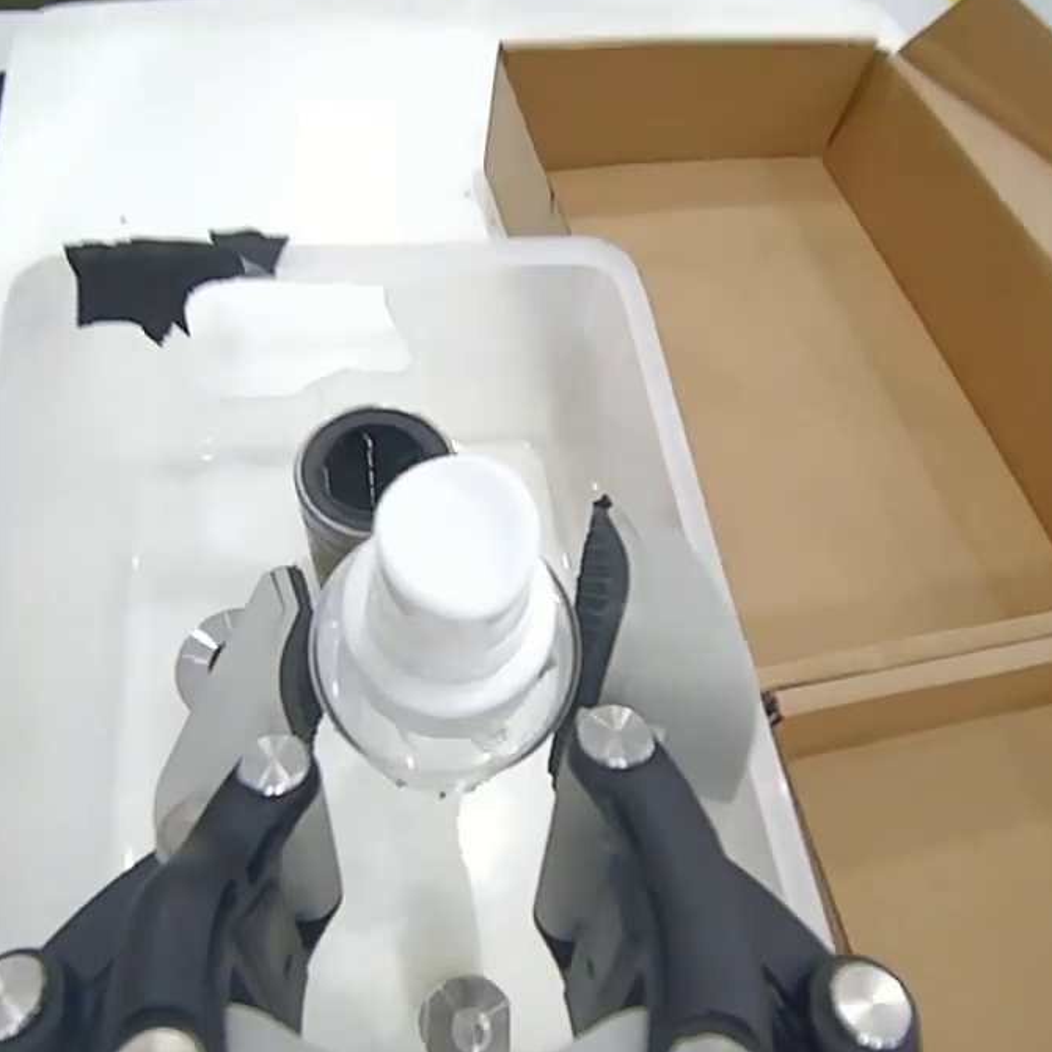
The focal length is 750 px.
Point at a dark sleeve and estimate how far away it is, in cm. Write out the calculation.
Location: (350, 474)
Edge pixels: (305, 522), (409, 414)
Apparent span = √((409 − 305)² + (522 − 414)²) = 150 px
Real span ≈ 4.9 cm
Depth = focal length × real span ÷ apparent span = 750 × 4.9 ÷ 150 = 24.5 cm
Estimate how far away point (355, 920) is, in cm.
24.0
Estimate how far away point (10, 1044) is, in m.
0.063
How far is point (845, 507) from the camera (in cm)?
32.1
